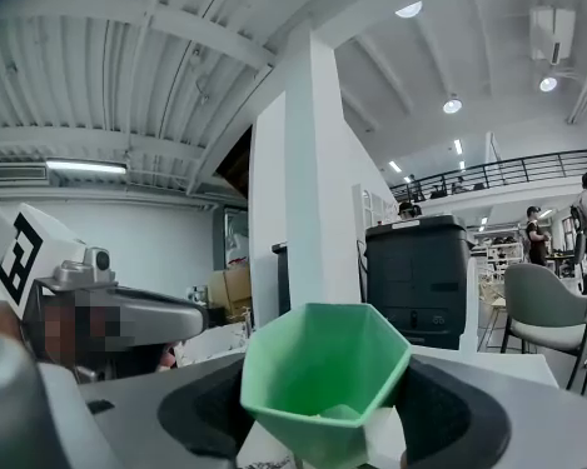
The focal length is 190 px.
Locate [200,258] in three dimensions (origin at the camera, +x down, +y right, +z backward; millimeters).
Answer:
(450, -1908, -3775)

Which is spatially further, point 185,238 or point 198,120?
point 185,238

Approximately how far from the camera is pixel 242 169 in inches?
113.29

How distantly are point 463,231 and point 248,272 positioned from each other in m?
1.58

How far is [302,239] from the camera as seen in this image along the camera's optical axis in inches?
29.93

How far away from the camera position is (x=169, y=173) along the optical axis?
3.19 m

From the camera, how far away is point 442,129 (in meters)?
4.21

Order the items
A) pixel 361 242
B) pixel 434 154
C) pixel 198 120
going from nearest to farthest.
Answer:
pixel 361 242
pixel 198 120
pixel 434 154

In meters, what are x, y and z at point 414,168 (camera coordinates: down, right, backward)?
(-2.394, 4.019, -5.527)

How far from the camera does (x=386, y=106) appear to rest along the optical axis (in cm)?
435.2

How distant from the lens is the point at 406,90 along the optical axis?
12.180 feet

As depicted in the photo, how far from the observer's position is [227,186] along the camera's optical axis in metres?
3.47

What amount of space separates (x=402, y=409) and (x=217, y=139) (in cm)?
261.8

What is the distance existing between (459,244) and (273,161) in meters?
1.69

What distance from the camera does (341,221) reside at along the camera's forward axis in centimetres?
76.7

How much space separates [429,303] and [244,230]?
2250 millimetres

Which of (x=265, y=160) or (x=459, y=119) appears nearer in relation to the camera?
(x=265, y=160)

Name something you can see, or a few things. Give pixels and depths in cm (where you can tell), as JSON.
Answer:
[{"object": "grey chair", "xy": [548, 308]}, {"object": "green faceted cup", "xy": [323, 380], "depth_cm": 9.7}, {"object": "white pillar", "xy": [313, 176], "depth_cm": 73.5}]
